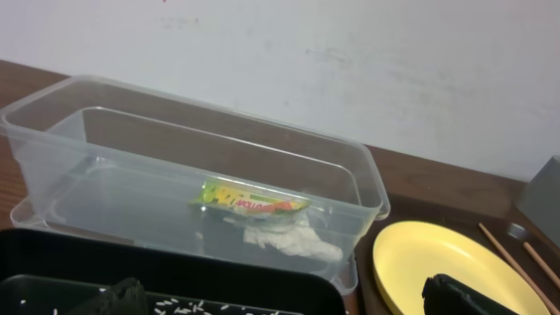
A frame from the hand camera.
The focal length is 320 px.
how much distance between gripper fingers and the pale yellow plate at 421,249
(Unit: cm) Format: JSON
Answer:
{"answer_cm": 33.8}
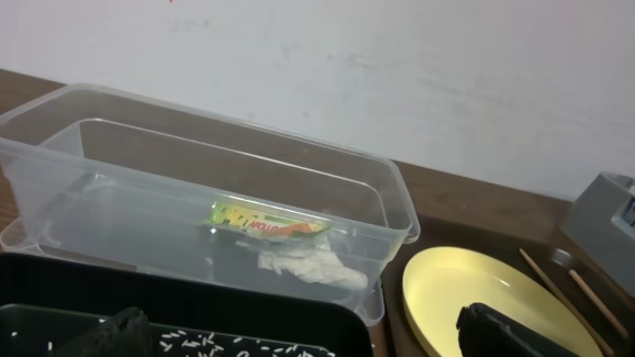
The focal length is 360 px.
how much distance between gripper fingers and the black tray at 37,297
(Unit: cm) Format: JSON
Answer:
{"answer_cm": 23.7}
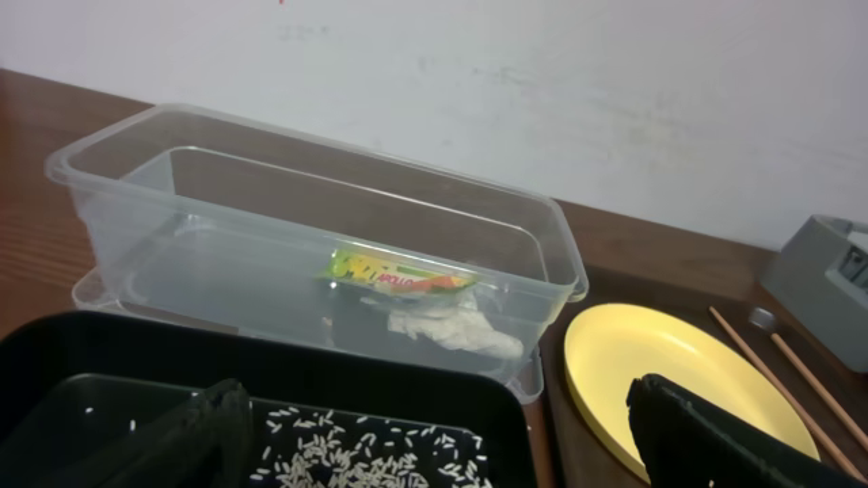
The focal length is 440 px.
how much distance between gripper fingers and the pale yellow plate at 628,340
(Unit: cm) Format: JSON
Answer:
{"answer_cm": 33.9}
